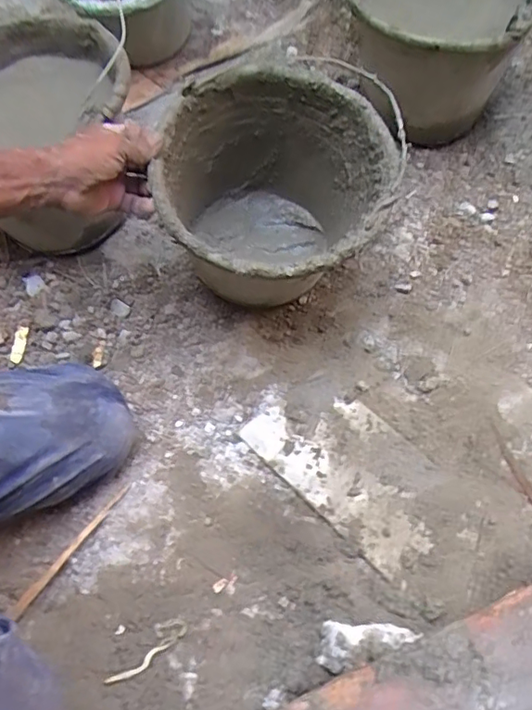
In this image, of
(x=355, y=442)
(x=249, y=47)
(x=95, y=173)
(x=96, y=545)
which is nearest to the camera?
(x=95, y=173)

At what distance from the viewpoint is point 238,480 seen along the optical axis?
0.668 meters

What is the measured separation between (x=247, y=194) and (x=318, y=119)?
159mm

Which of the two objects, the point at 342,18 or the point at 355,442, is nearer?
the point at 355,442

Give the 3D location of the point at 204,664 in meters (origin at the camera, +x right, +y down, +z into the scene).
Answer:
(-0.063, 0.317, 0.567)

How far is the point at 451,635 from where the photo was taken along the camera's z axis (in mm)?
477

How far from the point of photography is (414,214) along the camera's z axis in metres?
0.867

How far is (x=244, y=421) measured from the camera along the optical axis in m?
0.709

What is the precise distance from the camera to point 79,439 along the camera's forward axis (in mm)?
577

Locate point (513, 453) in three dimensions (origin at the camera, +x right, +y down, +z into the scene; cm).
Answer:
(30.5, 12.2, 68.3)

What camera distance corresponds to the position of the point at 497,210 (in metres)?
0.879

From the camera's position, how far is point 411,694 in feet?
1.507

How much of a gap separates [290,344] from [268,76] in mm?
340

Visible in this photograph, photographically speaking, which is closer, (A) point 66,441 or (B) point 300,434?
(A) point 66,441

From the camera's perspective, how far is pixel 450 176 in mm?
916

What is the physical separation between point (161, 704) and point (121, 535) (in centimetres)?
17.4

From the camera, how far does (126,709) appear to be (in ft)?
1.765

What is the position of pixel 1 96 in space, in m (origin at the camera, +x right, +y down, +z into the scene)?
(-0.376, -0.367, 0.786)

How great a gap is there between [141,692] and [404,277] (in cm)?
61.7

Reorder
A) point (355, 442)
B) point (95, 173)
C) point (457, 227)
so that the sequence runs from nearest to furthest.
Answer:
point (95, 173)
point (355, 442)
point (457, 227)

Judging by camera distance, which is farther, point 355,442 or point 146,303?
point 146,303

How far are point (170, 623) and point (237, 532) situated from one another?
0.118 m

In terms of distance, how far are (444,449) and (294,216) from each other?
40.3cm
